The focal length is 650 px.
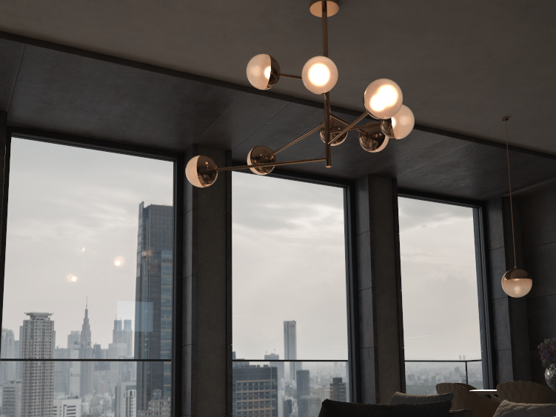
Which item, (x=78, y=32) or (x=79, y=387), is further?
(x=79, y=387)

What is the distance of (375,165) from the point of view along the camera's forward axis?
21.8ft

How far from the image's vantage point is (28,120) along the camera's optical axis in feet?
18.1

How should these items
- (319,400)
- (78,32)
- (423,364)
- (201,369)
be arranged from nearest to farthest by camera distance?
(78,32) → (201,369) → (319,400) → (423,364)

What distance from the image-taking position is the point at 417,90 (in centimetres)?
513

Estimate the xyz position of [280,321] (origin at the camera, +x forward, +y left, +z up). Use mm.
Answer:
(6318, -21, -1106)

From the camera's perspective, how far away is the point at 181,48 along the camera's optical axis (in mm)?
4520

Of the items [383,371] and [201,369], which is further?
[383,371]

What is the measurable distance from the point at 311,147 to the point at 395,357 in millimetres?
2281

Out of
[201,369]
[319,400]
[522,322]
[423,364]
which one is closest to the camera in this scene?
[201,369]

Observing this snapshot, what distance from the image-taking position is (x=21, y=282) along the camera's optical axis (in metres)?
5.34

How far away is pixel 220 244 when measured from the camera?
5942 mm

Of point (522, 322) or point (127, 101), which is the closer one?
point (127, 101)

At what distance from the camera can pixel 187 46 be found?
4.49 meters

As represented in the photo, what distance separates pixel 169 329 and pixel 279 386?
47.7 inches

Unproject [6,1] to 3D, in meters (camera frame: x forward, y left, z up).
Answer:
(4.01, 1.57, 1.18)

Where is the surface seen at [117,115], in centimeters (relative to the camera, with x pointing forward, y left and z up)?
(542, 129, 74)

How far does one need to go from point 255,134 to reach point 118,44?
1653 mm

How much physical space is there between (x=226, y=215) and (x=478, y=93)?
7.88 feet

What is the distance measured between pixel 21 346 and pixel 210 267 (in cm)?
168

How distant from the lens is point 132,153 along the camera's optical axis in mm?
6059

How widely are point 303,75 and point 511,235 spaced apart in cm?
506

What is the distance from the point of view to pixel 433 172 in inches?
271
